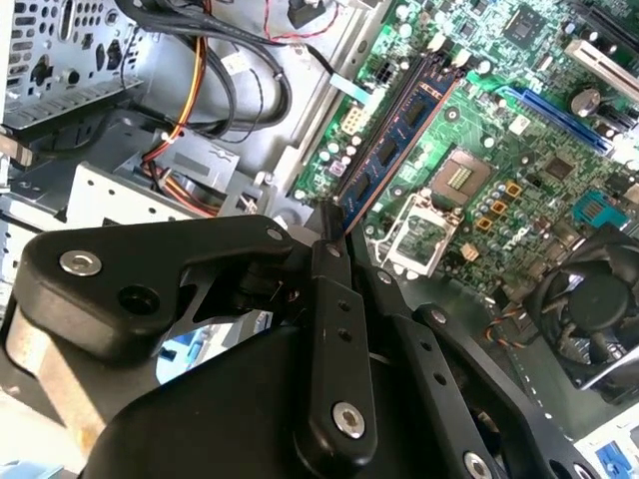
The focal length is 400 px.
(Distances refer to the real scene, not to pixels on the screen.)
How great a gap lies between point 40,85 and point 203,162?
0.11 meters

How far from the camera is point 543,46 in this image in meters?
0.28

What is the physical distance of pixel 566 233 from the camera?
346mm

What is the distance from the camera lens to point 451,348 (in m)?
0.10

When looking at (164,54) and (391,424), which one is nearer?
(391,424)

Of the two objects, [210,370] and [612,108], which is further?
[612,108]

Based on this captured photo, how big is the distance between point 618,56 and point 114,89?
0.35m

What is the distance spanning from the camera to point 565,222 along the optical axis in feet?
1.14

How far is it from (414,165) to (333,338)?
26.6 centimetres

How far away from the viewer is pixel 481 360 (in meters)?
0.10

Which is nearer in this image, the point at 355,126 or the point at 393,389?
the point at 393,389

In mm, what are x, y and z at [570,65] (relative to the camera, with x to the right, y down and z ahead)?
(185, -128, 287)

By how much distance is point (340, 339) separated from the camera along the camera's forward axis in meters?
0.08

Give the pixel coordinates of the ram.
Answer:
[394,140]

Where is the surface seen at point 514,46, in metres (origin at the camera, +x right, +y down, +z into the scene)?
(0.141, -0.139, 0.281)

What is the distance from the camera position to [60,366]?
65 mm

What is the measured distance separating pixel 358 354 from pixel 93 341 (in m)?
0.05

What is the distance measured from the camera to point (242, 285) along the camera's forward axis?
0.11 meters
